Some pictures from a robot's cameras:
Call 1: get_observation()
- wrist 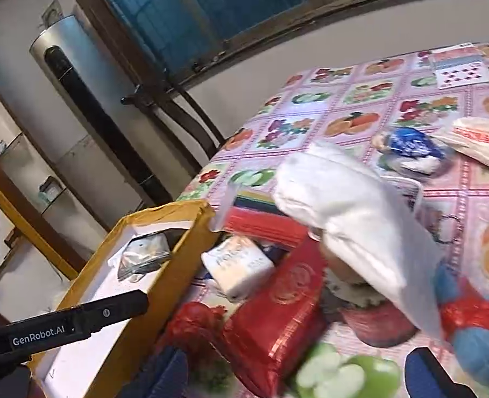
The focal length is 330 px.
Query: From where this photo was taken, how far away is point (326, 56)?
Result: about 1.40m
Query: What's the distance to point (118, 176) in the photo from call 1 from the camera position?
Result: about 2.32m
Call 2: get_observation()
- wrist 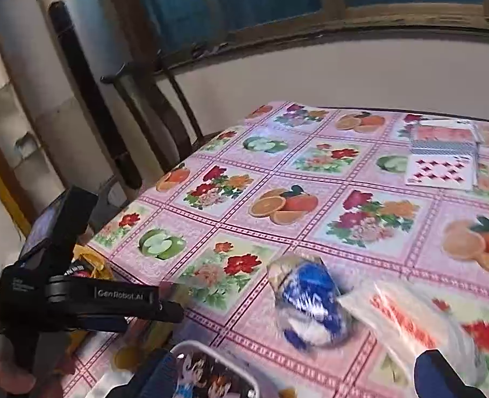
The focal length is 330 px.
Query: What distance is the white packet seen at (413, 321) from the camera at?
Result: about 0.19m
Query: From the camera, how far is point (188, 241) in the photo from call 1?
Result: about 0.38m
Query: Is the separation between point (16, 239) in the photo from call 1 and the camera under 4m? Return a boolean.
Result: true
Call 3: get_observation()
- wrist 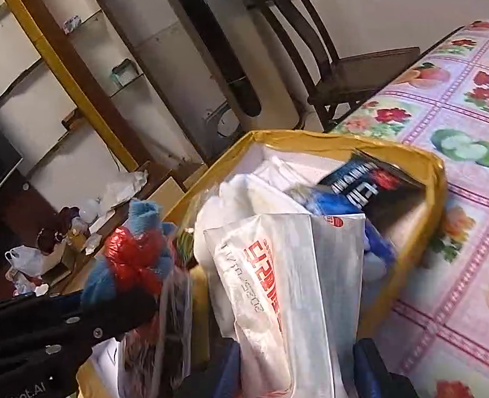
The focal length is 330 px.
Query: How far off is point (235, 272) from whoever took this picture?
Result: about 0.14m
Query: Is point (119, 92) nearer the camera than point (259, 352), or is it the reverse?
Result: point (259, 352)
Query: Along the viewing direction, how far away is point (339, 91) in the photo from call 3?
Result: about 1.16m
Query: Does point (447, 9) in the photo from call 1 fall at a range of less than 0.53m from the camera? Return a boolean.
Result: false
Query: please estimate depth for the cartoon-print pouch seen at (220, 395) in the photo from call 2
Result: about 0.20m
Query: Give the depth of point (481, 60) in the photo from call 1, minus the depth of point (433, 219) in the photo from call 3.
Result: 0.21m
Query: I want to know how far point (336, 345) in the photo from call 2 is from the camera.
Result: about 0.23m
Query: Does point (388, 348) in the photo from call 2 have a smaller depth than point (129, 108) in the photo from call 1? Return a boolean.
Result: true
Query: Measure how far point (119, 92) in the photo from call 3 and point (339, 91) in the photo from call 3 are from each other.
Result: about 1.31m
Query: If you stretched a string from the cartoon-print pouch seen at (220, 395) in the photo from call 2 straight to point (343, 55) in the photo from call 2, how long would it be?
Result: about 1.32m
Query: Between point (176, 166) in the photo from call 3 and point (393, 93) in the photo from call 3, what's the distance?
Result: about 1.92m
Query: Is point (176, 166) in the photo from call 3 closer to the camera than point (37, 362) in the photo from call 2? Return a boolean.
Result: false
